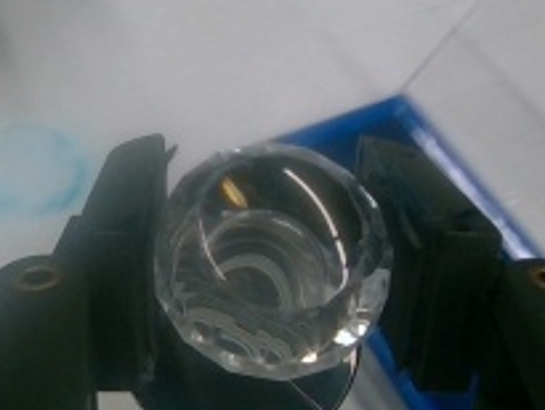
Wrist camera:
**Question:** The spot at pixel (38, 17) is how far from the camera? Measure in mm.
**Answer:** 268 mm

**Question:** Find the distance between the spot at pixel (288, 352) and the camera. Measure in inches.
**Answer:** 3.3 in

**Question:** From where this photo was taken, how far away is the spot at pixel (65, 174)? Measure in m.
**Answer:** 0.228 m

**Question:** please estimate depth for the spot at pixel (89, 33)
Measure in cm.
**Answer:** 26.9 cm

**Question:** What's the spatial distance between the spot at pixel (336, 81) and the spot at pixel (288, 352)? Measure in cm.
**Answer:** 22.0 cm

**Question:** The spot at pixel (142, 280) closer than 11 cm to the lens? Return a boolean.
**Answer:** true

